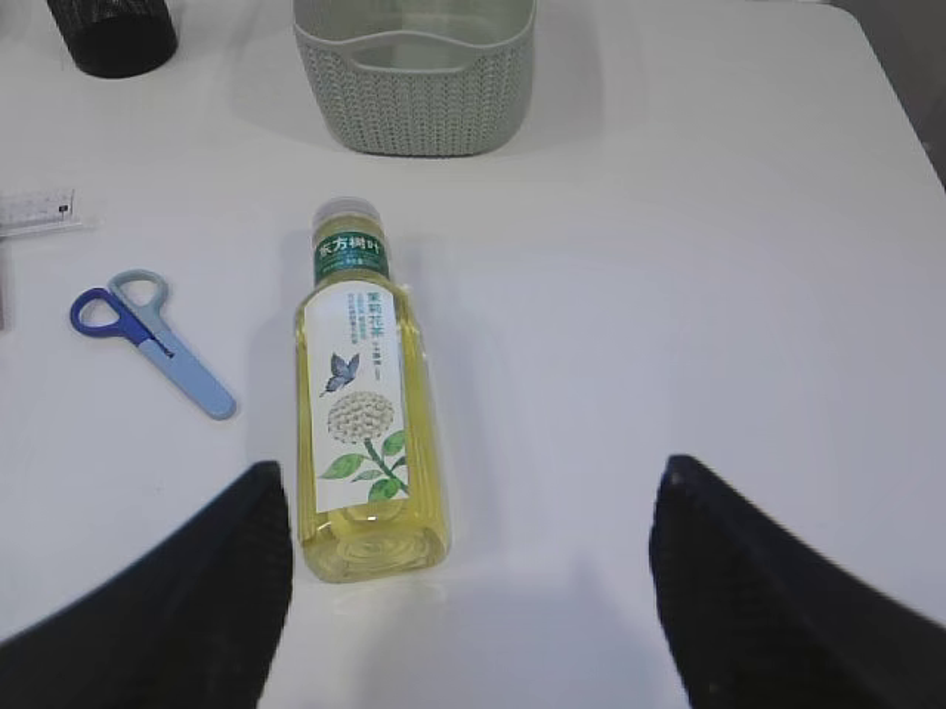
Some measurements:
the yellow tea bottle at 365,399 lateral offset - 1.7 inches to the left
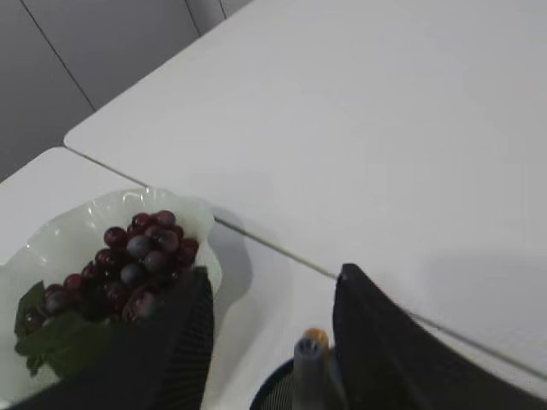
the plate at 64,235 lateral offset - 8.0 inches to the left
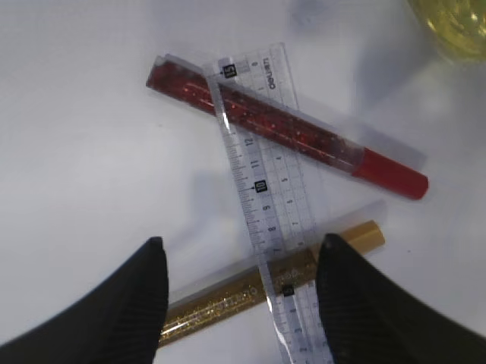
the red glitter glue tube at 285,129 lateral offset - 0.8 inches to the right
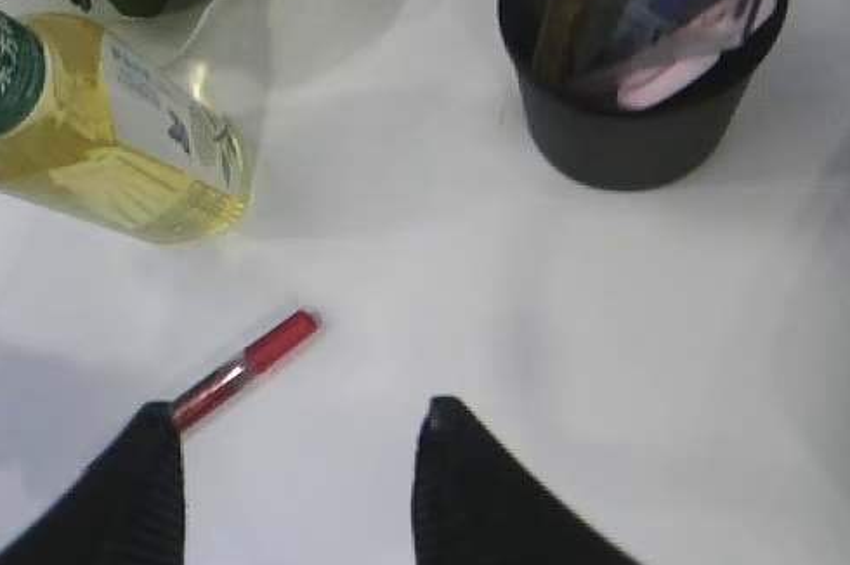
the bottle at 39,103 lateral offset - 3.1 inches to the left
